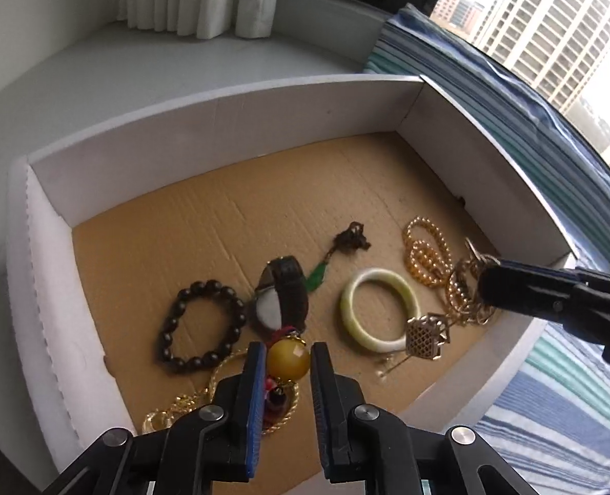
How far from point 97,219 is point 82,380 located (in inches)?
6.94

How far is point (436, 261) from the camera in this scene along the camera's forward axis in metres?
0.326

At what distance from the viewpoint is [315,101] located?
31.5 centimetres

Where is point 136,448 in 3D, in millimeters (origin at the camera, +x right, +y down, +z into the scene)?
(-44, 52, 61)

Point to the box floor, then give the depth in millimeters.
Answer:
(288, 188), 330 millimeters

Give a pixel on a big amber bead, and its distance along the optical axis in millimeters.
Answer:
[286, 362], 109 millimeters

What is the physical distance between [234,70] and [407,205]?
13.58 inches

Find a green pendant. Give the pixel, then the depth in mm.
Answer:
[318, 274], 280 mm

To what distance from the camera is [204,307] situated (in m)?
0.242

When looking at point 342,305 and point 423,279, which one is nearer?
point 342,305

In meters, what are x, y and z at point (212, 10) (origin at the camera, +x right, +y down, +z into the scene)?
(-0.162, -0.451, 0.452)

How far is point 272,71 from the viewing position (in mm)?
471

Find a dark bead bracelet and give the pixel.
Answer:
(200, 324)

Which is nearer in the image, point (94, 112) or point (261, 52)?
point (94, 112)

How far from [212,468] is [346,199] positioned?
1.013 ft

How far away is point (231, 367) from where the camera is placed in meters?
0.223

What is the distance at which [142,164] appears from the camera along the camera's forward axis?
0.251 m

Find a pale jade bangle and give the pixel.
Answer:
[379,308]

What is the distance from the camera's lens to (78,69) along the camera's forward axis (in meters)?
0.394

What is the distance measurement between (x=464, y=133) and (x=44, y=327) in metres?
0.455

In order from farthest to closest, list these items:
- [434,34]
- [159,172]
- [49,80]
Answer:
[434,34]
[49,80]
[159,172]

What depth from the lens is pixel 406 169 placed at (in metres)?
0.401

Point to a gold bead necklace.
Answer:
[429,252]
